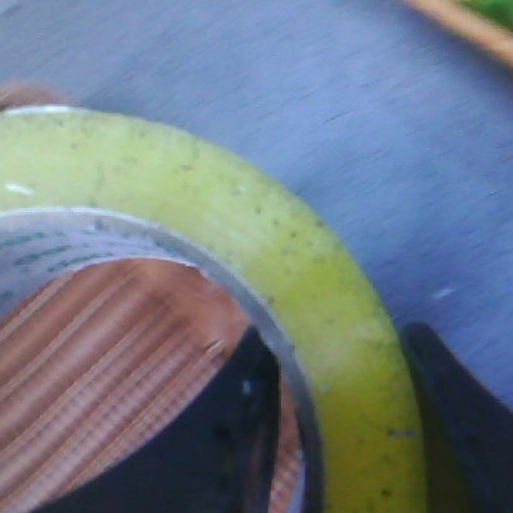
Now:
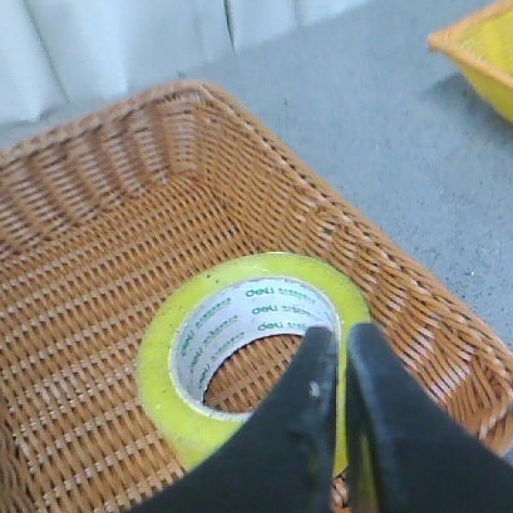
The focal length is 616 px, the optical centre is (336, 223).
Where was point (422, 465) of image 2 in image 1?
on the gripper
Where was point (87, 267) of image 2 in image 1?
out of view
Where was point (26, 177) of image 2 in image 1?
out of view
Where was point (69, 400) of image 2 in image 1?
out of view
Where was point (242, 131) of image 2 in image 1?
hidden
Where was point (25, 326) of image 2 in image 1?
out of view
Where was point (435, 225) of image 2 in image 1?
[388, 222]
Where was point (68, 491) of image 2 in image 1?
out of view
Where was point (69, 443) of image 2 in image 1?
out of view
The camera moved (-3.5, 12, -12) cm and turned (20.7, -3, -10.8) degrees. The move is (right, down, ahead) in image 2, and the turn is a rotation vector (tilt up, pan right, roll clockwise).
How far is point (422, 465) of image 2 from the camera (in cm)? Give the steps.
Same point in image 1: it moves with the camera, so can't triangulate
Depth ~ 6.5 cm
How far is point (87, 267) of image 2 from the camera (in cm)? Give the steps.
Same point in image 1: out of view, so can't triangulate
Depth ~ 39.3 cm
